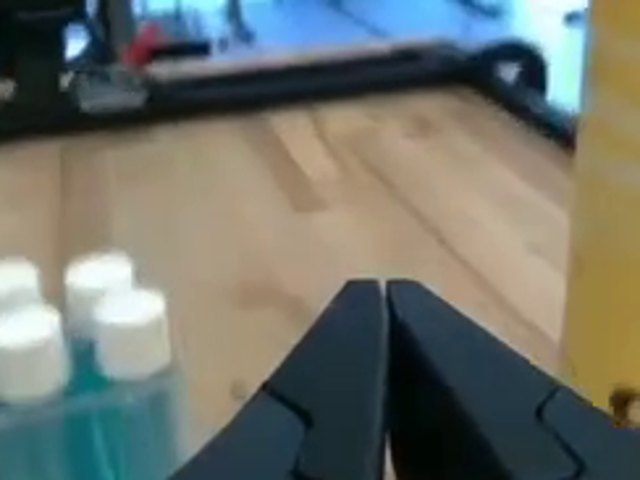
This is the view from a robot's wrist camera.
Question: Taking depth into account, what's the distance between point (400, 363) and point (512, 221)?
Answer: 43.7 centimeters

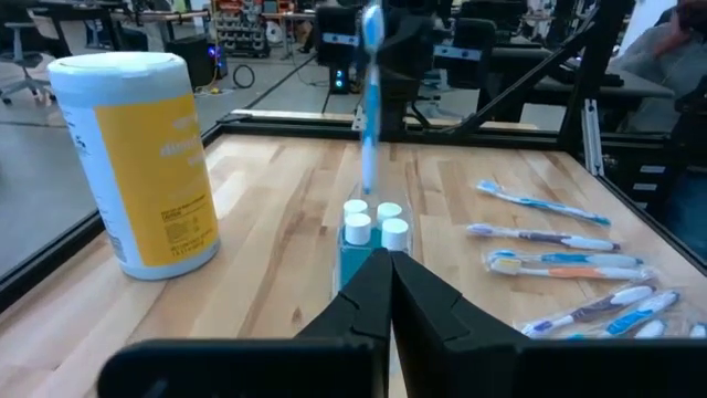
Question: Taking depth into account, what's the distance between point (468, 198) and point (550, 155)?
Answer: 28.3 centimeters

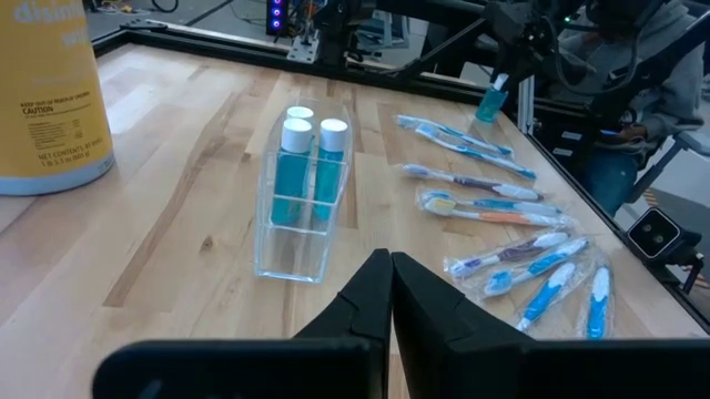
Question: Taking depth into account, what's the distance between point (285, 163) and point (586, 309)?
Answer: 29.4 centimeters

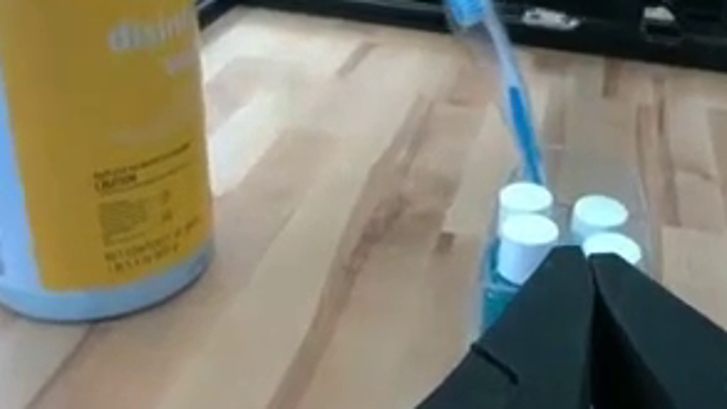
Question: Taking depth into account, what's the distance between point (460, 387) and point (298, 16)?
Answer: 75.4 centimeters

